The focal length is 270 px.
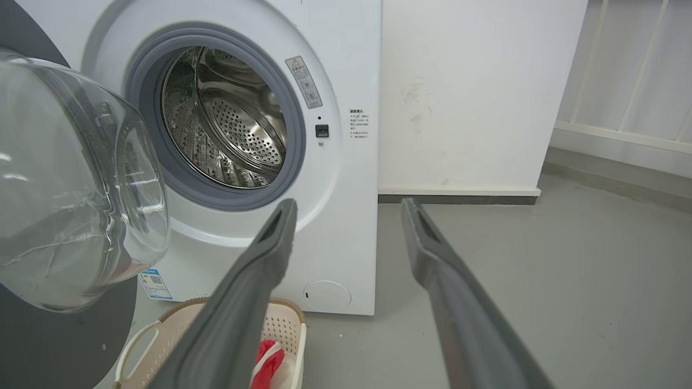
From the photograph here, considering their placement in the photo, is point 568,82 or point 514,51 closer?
point 514,51

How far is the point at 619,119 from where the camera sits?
4.008 feet

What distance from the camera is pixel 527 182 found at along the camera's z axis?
106.7 cm

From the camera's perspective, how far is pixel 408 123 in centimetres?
100.8

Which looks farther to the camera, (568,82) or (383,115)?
(568,82)

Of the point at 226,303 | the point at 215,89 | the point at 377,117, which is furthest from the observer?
the point at 215,89

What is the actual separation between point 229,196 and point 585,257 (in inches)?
41.63

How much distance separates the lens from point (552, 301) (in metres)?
0.694

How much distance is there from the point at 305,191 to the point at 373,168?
0.471ft

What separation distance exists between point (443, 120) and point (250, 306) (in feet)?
3.400

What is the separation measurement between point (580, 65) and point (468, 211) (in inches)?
34.15

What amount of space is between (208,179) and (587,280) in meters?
1.054

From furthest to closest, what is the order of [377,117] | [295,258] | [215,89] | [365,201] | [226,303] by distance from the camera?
[215,89] → [295,258] → [365,201] → [377,117] → [226,303]

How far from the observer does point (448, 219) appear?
1.049 metres

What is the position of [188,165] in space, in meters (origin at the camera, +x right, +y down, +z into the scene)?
(-0.350, -0.062, 0.603)

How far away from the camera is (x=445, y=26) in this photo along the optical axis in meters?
0.845

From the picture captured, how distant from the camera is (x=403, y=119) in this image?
3.288ft

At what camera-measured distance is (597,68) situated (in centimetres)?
116.0

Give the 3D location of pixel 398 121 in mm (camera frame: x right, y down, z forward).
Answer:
(204, -267, 1011)

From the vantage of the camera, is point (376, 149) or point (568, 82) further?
point (568, 82)

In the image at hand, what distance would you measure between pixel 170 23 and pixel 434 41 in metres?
0.766

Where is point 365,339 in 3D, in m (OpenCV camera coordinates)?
(0.052, 0.346, 0.632)

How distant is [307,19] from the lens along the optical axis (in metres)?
0.373
